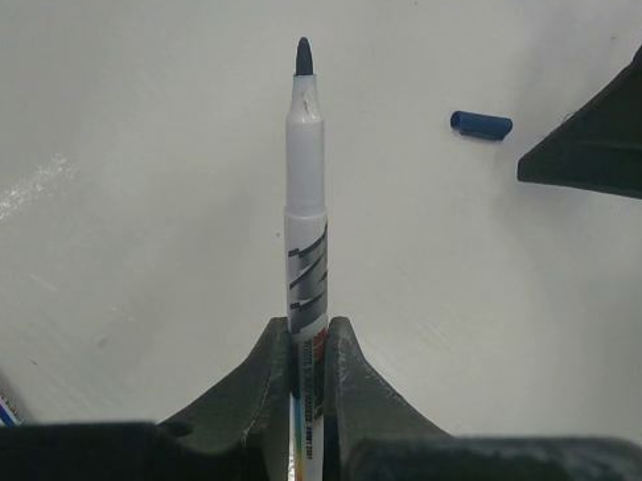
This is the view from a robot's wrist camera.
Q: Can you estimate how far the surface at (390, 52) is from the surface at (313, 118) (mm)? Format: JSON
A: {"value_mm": 219}
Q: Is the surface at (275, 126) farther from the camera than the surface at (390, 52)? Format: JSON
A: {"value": false}
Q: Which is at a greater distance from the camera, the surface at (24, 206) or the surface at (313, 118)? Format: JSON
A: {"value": "surface at (24, 206)"}
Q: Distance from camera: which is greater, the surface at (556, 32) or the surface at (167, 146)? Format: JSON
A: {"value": "surface at (556, 32)"}
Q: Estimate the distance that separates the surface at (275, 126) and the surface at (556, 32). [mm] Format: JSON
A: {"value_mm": 258}
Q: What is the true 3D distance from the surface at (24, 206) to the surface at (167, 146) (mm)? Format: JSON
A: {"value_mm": 63}
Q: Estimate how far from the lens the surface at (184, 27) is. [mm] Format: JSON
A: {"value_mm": 252}
